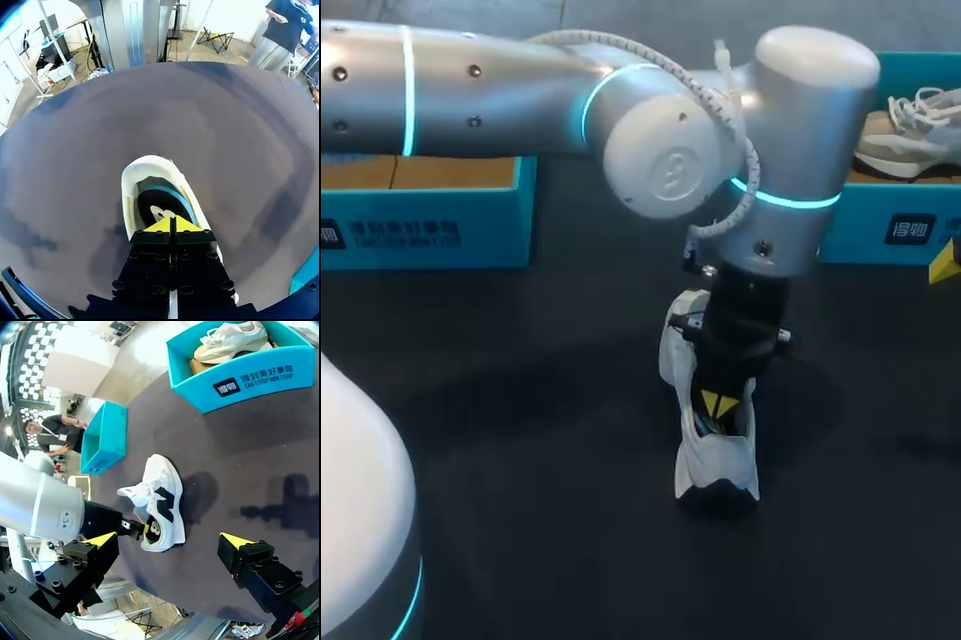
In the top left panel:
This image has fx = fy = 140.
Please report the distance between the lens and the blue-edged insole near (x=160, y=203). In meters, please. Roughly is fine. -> It's roughly 0.12 m from the lens.
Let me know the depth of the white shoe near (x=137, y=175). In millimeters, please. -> Roughly 111 mm from the viewpoint.
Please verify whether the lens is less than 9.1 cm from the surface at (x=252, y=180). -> no
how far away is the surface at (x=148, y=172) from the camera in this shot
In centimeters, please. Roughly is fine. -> Roughly 11 cm from the viewpoint.
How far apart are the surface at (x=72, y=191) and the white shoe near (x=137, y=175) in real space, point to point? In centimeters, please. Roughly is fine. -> Looks like 17 cm.
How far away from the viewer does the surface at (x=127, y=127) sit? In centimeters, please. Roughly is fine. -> The depth is 24 cm.
